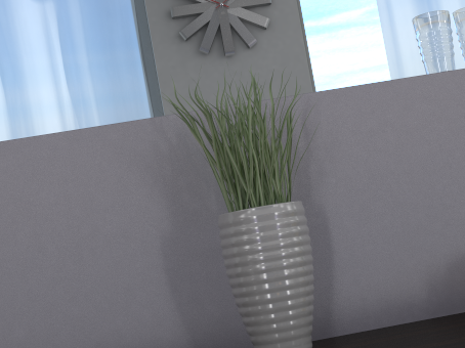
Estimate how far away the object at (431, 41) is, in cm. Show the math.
Opposite edges: (430, 11), (440, 72)
Real size: about 11.9 cm
Size in pixels = sqrt((440 - 430)^2 + (72 - 11)^2) = 62 px
Focal length: about 910 px
Depth = focal length * real size / size in pixels = 910 * 11.9 / 62 = 174.7 cm
